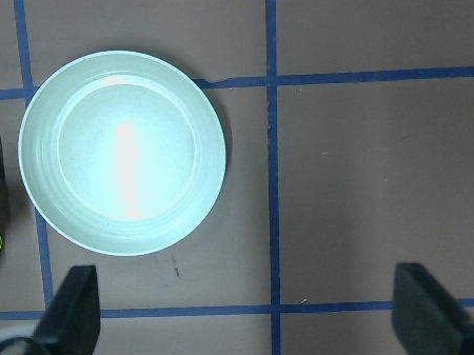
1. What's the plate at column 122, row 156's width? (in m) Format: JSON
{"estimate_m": 0.197}
